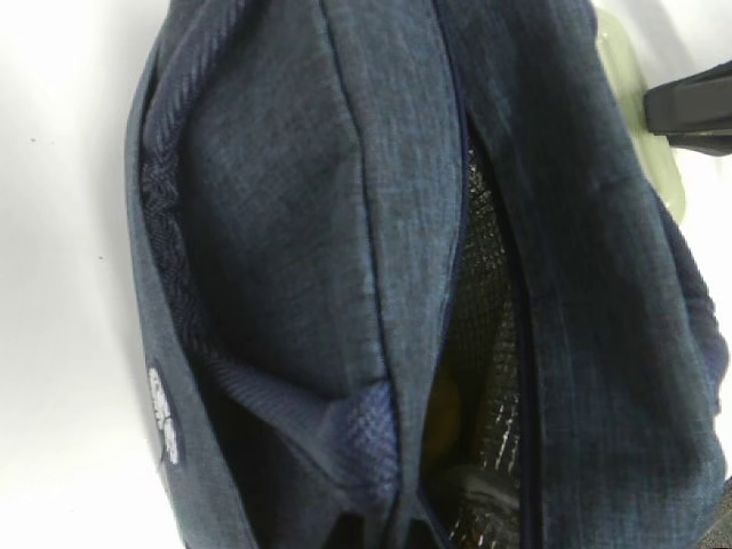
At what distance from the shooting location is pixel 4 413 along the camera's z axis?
9.08 inches

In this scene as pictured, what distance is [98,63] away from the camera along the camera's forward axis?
0.24m

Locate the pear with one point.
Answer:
[440,412]
